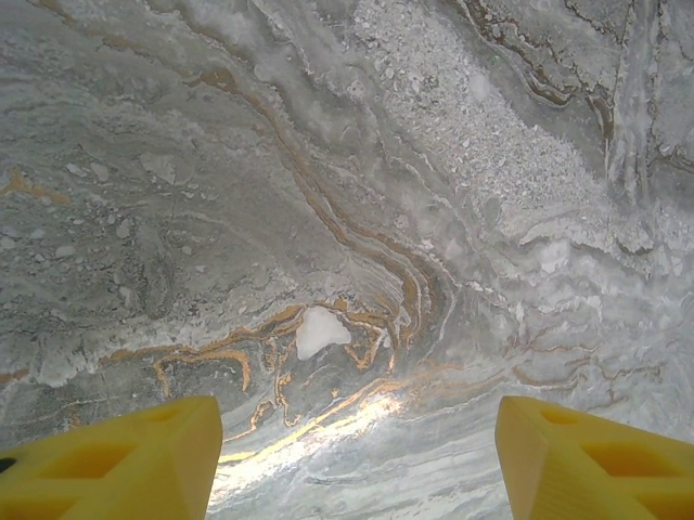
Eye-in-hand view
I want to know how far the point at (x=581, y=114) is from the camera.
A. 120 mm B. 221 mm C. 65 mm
B. 221 mm
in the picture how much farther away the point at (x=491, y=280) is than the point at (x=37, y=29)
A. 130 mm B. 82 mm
B. 82 mm
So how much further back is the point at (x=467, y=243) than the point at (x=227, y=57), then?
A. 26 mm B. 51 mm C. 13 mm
B. 51 mm
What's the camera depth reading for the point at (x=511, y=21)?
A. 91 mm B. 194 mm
B. 194 mm
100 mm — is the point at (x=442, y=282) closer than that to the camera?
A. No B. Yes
A. No
